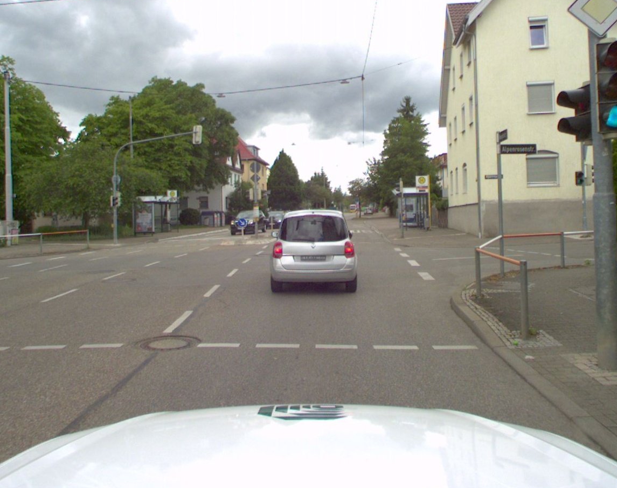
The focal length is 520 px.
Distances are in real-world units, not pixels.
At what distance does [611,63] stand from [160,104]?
48.3 meters

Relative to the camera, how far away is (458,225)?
30688mm

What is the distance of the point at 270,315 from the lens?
798 centimetres

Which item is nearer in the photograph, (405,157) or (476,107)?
(476,107)

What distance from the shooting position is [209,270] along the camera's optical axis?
1402 centimetres

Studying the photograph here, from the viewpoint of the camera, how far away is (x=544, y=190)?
2325 centimetres

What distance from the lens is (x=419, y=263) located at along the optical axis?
50.9 ft

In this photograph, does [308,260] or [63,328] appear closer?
[63,328]

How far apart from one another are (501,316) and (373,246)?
56.2ft

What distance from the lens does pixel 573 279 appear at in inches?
406

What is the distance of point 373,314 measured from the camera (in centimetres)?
800

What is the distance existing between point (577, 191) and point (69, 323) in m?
21.9

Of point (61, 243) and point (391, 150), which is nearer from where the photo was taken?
point (61, 243)

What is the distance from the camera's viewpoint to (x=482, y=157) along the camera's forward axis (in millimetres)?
23557

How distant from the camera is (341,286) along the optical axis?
1021 cm

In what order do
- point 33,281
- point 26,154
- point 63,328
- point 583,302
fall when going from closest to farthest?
point 63,328 → point 583,302 → point 33,281 → point 26,154

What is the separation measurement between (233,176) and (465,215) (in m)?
43.8

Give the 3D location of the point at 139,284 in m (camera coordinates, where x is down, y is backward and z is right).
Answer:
(0.87, -11.57, -3.77)

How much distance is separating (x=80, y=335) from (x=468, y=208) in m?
23.0

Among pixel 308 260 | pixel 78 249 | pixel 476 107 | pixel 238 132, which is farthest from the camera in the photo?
pixel 238 132

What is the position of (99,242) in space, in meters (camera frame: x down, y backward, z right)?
(-0.16, -32.02, -13.03)

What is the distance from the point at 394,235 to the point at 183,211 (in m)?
37.6

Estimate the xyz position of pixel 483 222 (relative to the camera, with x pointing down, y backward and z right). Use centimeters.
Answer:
(-101, -2352, 771)
